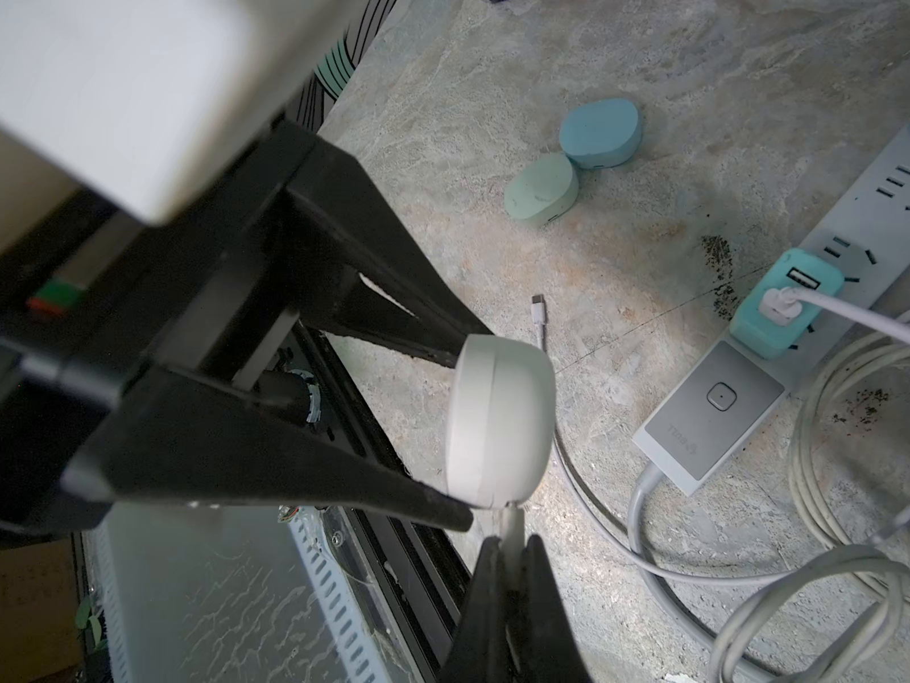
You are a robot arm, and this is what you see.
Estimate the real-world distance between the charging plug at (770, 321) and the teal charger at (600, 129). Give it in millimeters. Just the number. 181
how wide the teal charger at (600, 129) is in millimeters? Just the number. 59
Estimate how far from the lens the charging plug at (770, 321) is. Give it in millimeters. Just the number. 169
